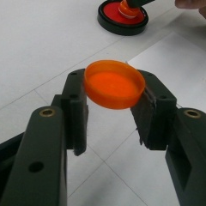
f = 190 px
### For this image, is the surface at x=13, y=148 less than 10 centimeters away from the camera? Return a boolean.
True

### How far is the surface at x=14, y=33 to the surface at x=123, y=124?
Just about 16.4 centimeters.

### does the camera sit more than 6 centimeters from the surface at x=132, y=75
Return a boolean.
True

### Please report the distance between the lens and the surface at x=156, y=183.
Around 14.1 centimeters.

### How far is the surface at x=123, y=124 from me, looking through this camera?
I'd estimate 16.6 centimeters.

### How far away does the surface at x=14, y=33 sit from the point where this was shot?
That's 21.3 centimeters.

